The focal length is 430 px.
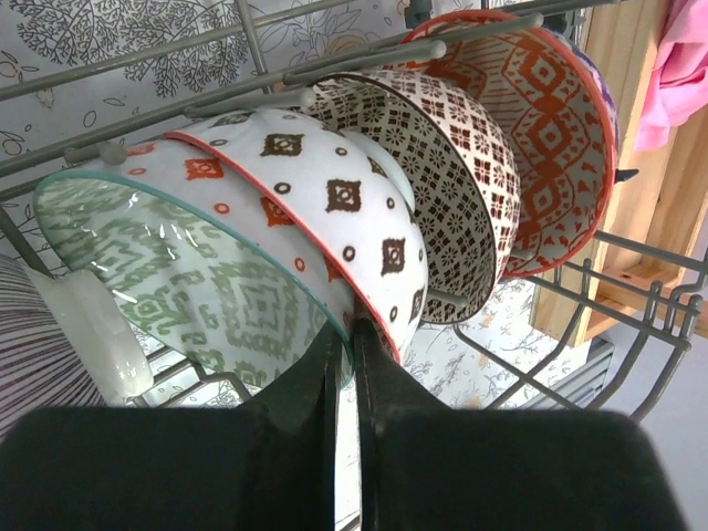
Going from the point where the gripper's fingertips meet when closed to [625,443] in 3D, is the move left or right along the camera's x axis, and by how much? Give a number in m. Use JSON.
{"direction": "right", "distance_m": 0.024}

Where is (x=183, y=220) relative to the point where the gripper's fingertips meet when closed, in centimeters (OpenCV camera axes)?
(-6.3, -3.8, 1.4)

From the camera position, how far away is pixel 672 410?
57.9cm

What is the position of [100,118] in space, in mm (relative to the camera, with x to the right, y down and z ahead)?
(-110, -65, 181)

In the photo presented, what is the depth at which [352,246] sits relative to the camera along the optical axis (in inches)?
4.54

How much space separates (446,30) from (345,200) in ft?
0.321

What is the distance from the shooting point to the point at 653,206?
514 millimetres

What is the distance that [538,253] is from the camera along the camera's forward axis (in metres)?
0.196

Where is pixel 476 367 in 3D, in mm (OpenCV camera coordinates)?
(118, 96, 425)

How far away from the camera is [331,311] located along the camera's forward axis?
11.4cm

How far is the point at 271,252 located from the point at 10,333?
2.64 inches

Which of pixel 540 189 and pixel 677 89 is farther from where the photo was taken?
pixel 677 89

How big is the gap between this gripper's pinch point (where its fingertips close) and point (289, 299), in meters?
0.028

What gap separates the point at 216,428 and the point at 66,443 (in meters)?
0.011

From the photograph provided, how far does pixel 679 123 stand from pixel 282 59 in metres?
0.418

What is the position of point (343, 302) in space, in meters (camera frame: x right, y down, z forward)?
(-0.004, 0.009, 0.118)

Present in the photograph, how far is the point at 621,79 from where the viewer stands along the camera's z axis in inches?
12.57

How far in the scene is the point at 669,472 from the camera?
598 mm

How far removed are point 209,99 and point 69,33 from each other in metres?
0.064

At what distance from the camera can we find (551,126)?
201 millimetres

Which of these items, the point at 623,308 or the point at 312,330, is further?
the point at 623,308

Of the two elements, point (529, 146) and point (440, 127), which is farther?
point (529, 146)

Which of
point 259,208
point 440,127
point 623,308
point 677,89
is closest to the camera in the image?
point 259,208

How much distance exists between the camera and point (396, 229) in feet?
0.422

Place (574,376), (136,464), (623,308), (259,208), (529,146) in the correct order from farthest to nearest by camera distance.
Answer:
(574,376) > (623,308) > (529,146) > (259,208) > (136,464)

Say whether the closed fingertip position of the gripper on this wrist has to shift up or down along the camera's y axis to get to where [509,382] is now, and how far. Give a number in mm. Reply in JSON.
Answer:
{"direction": "down", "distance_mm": 105}

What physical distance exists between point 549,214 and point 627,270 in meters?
0.391
